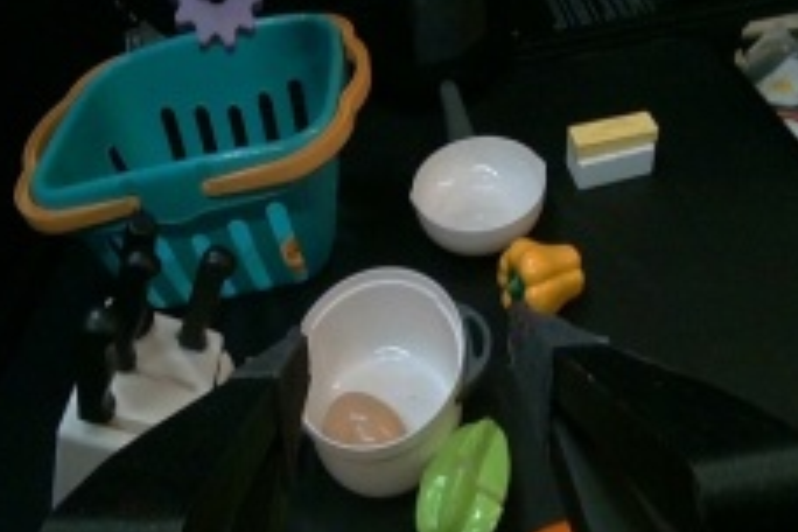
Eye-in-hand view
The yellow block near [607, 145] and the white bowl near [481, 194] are 0.12 m apart.
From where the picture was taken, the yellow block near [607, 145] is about 0.50 m away.
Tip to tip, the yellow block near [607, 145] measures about 0.08 m.
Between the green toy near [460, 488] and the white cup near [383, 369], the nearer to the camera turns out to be the green toy.
